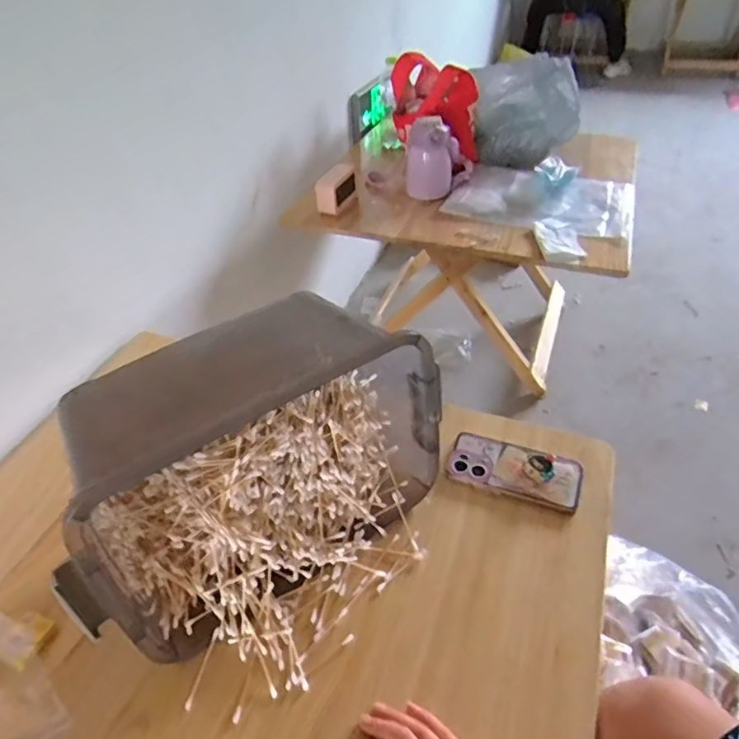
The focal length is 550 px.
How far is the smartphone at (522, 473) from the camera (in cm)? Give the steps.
Edges: (449, 452), (580, 490)
Physical size across the line of sight ≈ 17.4 cm
Apparent size = √((580 − 449)² + (490 − 452)²) = 136 px
Depth = focal length × physical size ÷ apparent size = 550 × 17.4 ÷ 136 = 70.4 cm
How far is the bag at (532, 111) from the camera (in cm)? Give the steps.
Edges: (526, 55), (526, 168)
Physical size across the line of sight ≈ 31.0 cm
Apparent size = 168 − 55 = 113 px
Depth = focal length × physical size ÷ apparent size = 550 × 31.0 ÷ 113 = 150.9 cm
